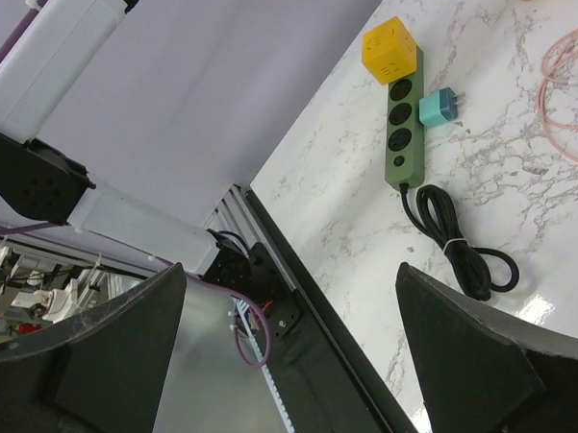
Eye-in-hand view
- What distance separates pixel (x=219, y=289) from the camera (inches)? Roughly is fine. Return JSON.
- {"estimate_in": 22}
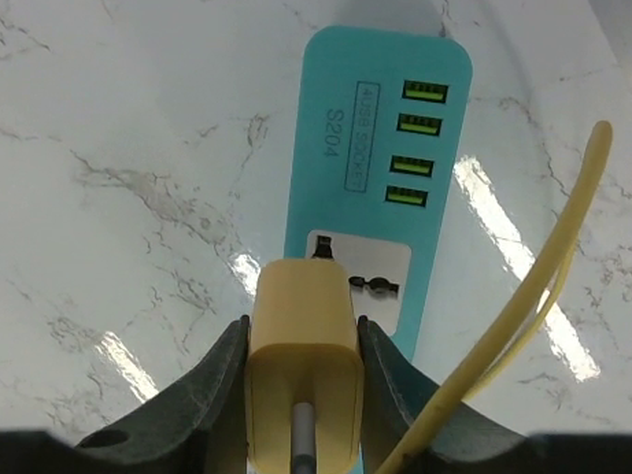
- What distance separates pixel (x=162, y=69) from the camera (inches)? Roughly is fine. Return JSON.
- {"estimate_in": 8}
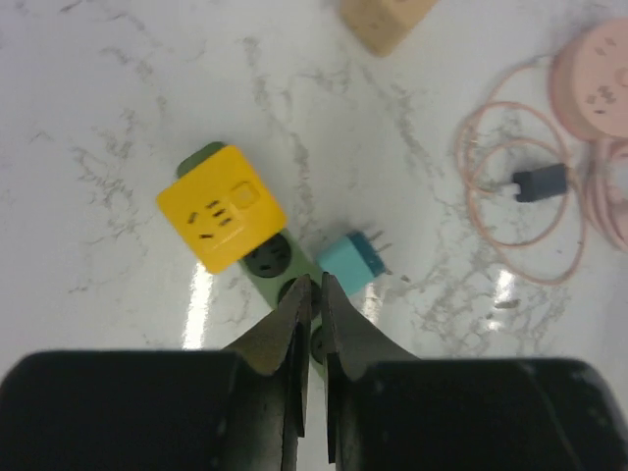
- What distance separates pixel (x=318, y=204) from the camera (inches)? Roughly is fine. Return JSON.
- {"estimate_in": 13}
